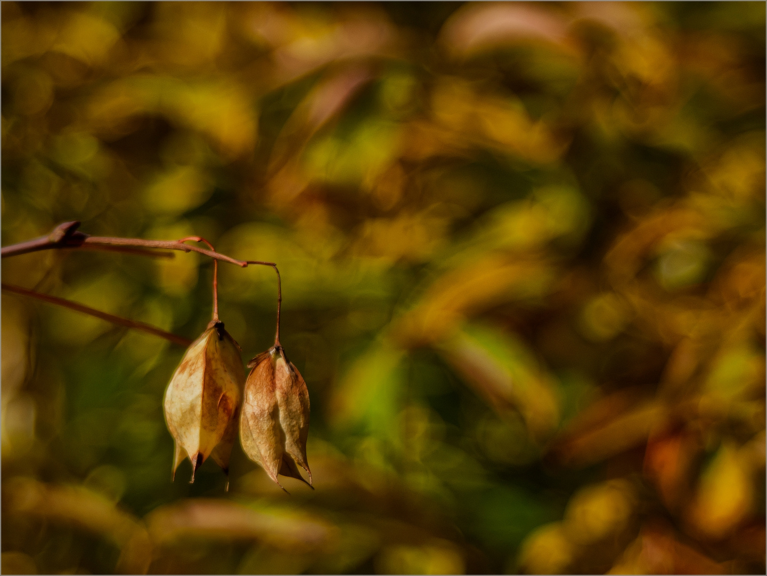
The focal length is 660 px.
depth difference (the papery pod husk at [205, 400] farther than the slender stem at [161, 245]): 2.4 cm
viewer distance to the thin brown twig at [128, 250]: 17.3 cm
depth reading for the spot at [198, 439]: 15.8 cm
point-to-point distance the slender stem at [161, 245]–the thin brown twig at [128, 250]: 4.3 cm
